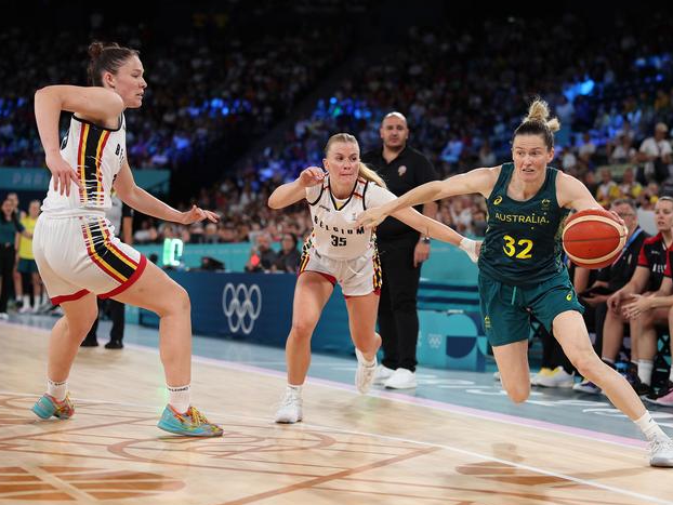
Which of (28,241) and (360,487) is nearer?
(360,487)

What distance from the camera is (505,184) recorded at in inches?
211

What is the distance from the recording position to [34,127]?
27.8 metres

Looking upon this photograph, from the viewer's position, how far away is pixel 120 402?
262 inches

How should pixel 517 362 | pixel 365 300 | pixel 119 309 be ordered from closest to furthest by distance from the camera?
pixel 517 362
pixel 365 300
pixel 119 309

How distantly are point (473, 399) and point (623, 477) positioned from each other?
300 cm

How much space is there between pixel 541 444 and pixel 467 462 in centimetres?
81

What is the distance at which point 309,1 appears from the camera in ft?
109

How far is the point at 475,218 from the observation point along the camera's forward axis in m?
13.9

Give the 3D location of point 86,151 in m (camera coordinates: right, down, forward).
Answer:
(-1.34, -0.54, 5.05)

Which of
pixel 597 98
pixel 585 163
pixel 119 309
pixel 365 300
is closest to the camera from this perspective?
pixel 365 300

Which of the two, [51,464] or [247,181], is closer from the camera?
[51,464]

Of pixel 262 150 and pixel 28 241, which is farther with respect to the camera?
pixel 262 150

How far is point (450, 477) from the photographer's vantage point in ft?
14.9

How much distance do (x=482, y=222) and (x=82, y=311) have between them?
28.8 ft

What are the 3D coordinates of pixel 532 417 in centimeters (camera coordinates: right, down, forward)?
(140, 118, 674)

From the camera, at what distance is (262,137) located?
91.7 ft

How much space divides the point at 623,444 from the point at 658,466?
765 millimetres

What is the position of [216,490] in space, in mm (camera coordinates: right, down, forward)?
(-514, 1023, 4051)

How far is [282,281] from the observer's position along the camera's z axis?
12075mm

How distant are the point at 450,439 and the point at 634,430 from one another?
1419 millimetres

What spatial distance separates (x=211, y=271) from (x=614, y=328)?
22.8 ft

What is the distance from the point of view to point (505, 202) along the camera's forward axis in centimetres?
531
